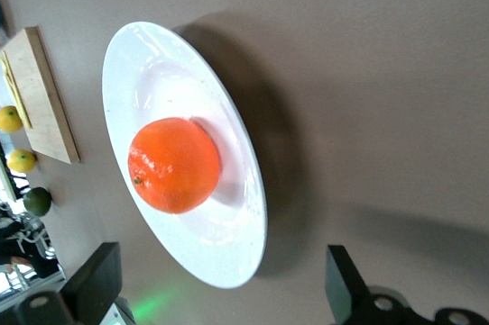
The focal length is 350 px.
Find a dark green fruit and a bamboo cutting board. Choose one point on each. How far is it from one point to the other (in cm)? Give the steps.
Dark green fruit: at (37, 200), depth ≈ 92.3 cm
Bamboo cutting board: at (50, 135), depth ≈ 65.4 cm
Difference in the image plane ≈ 26.2 cm
Depth difference = 92.3 − 65.4 = 26.9 cm
Total distance = √(difference in the image plane² + depth difference²) = √(26.2² + 26.9²) = 37.6 cm
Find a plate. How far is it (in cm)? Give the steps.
Pixel: (158, 78)
Edge pixels: (130, 23), (239, 285)
Apparent size = √((239 − 130)² + (285 − 23)²) = 284 px
Actual size ≈ 21.6 cm
Distance = focal length × actual size / apparent size = 350 × 21.6 / 284 = 26.6 cm
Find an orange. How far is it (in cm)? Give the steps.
Pixel: (173, 164)
Edge pixels: (152, 122), (194, 206)
Apparent size = √((194 − 152)² + (206 − 122)²) = 94 px
Actual size ≈ 7.2 cm
Distance = focal length × actual size / apparent size = 350 × 7.2 / 94 = 26.8 cm
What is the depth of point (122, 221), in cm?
54.5
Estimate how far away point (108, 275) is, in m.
0.137
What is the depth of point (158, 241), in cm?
45.7
